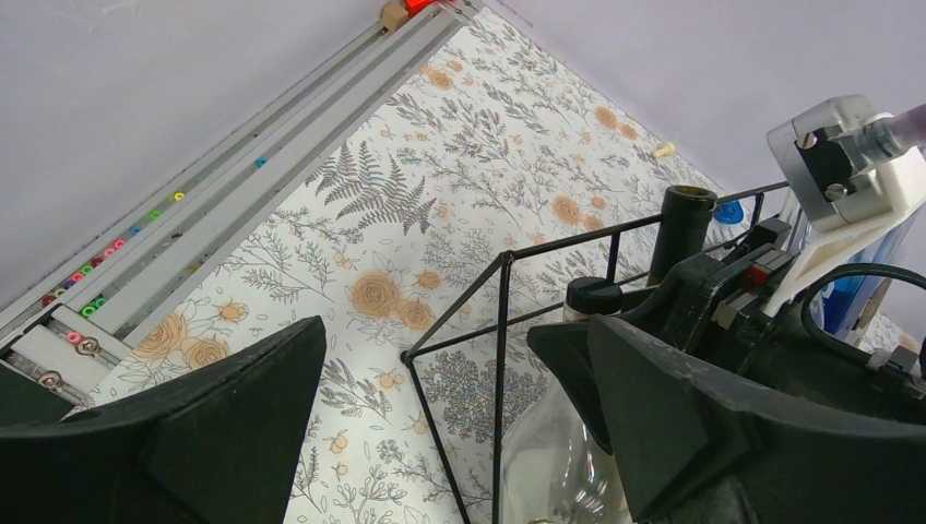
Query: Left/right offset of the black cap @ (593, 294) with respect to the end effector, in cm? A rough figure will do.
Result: Right 7 cm
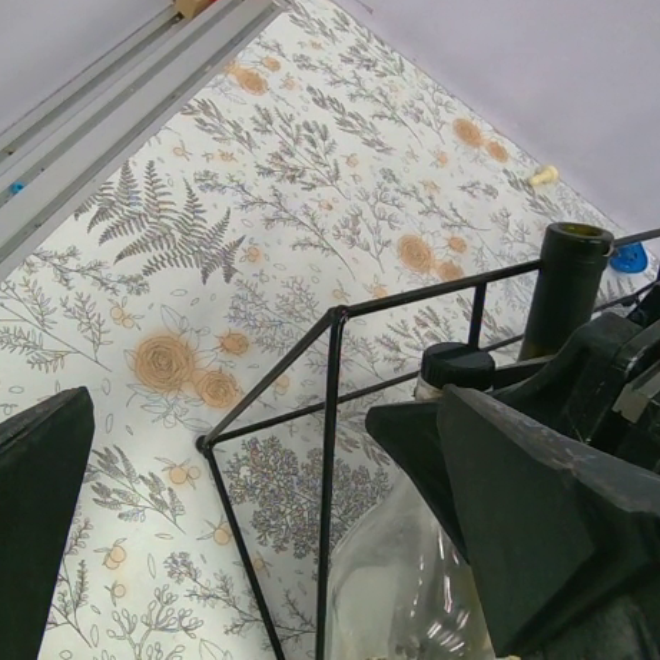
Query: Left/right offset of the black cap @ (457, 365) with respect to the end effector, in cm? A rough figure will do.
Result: Right 7 cm
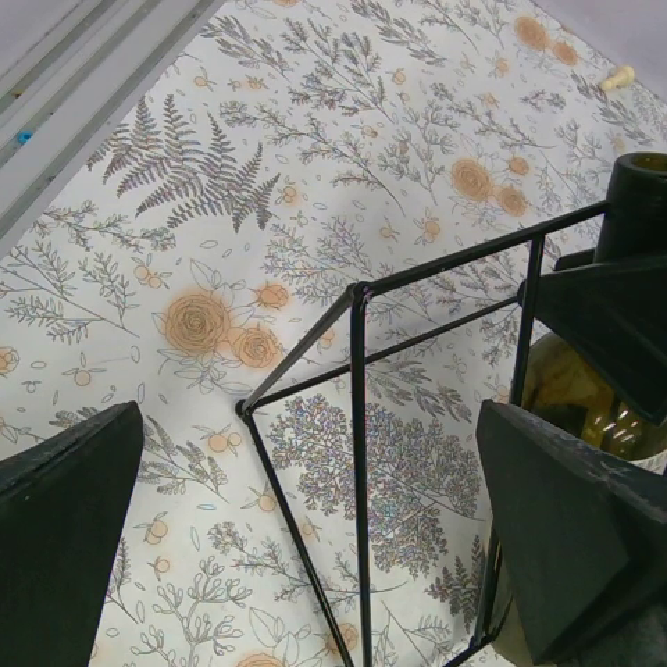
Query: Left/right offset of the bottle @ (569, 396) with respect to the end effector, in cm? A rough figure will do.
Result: Right 11 cm
